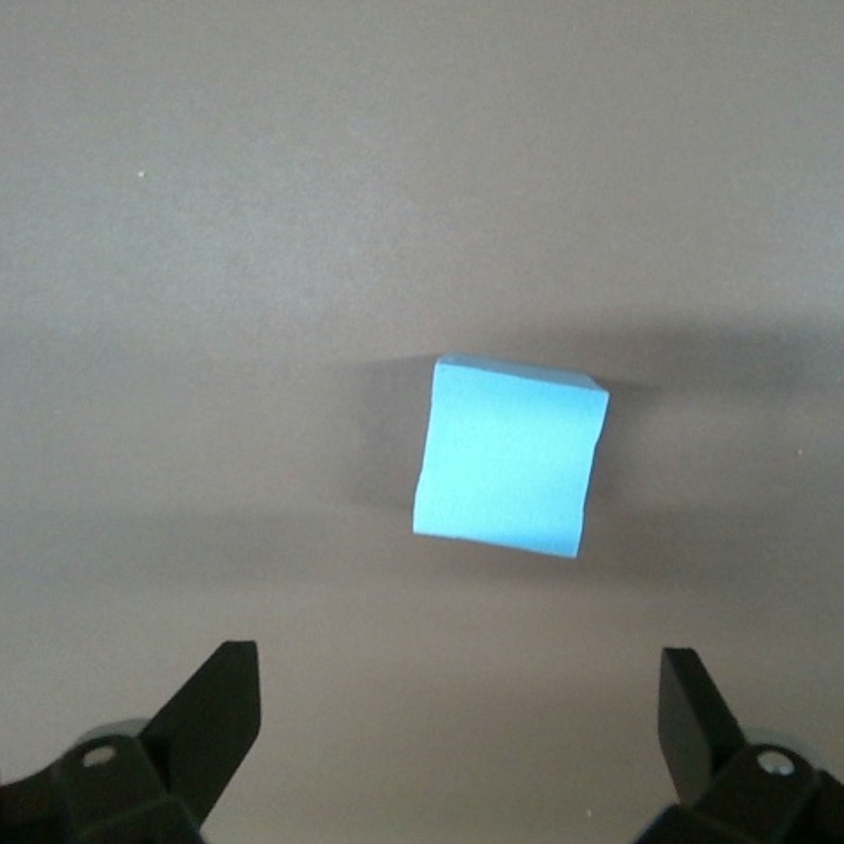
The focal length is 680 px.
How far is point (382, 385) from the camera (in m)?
0.289
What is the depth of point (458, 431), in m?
0.233
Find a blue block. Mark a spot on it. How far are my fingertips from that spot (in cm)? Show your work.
Where the fingertips would meet: pixel (460, 687), depth ≈ 16.4 cm
Blue block: pixel (516, 429), depth ≈ 23.4 cm
Forward = object depth - fingertip depth = 23.4 - 16.4 = 7.0 cm
Right of the fingertips ≈ 1.5 cm
Down from the fingertips ≈ -6.2 cm
Straight-line distance = sqrt(forward^2 + right^2 + down^2) = sqrt(7.0^2 + 1.5^2 + (-6.2)^2) = 9.5 cm
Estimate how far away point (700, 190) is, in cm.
27.6
